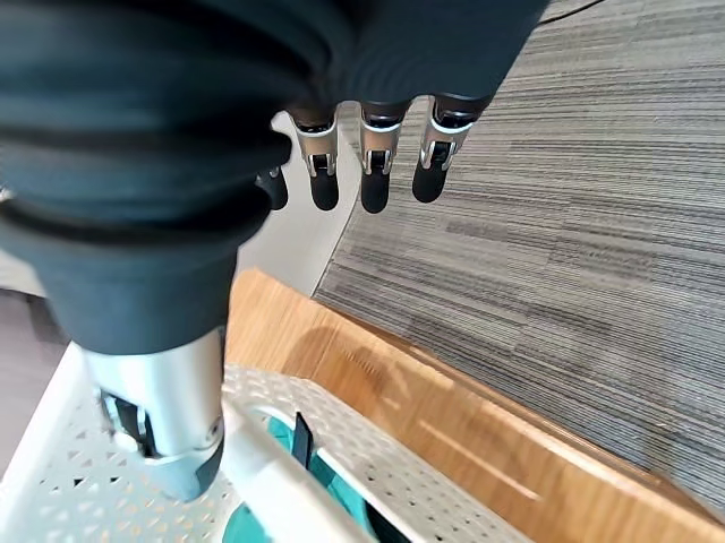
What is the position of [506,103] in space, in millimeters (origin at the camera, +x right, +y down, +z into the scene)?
(326, -375, 726)

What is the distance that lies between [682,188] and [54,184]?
0.720m

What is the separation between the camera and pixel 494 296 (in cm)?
62.0

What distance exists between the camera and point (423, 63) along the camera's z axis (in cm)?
7.0

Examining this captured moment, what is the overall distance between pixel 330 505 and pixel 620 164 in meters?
0.699

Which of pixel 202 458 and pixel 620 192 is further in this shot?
pixel 620 192

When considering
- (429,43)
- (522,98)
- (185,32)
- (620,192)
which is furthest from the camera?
(522,98)

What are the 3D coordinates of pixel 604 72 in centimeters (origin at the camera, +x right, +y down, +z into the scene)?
(45.9, -38.3, 63.2)

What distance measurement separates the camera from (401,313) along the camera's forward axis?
2.353 ft

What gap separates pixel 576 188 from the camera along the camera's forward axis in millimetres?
602

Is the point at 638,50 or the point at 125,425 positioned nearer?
the point at 125,425

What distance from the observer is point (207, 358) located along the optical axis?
6.8 cm

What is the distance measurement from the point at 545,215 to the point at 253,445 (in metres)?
0.647

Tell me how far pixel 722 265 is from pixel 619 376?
196 millimetres

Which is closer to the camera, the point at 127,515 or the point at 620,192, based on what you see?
the point at 127,515

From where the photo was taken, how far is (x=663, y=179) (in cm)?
53.5

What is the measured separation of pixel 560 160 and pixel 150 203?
29.31 inches

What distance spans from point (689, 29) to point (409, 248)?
0.579 metres

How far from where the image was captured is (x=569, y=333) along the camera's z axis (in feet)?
1.772

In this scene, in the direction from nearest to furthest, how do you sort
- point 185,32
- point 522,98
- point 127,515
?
point 185,32 < point 127,515 < point 522,98

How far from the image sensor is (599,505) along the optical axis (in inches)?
5.45

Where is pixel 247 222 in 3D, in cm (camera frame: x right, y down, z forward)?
(-1.6, -1.1, 5.9)

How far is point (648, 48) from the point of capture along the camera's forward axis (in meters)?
0.601
